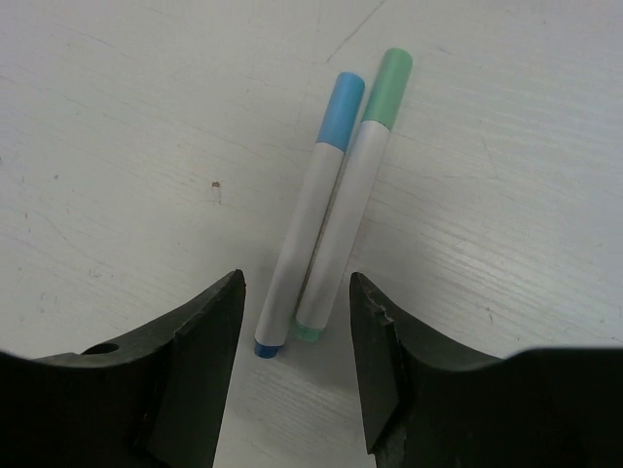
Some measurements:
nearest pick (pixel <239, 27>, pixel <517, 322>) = pixel <517, 322>
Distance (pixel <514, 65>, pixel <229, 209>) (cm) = 13
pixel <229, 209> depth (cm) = 17
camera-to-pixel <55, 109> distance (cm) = 19
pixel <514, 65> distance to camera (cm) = 15
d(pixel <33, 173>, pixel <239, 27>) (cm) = 13
